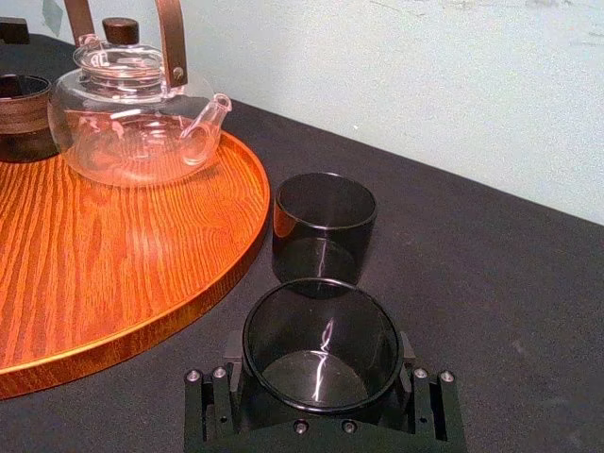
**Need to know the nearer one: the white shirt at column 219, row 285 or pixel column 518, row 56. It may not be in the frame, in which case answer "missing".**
missing

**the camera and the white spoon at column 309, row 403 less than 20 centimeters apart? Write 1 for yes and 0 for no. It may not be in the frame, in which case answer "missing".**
missing

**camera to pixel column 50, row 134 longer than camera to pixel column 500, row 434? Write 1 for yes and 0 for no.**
1

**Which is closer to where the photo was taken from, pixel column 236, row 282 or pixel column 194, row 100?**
pixel column 236, row 282

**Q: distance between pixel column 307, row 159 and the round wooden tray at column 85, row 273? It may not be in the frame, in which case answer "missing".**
24.6 centimeters

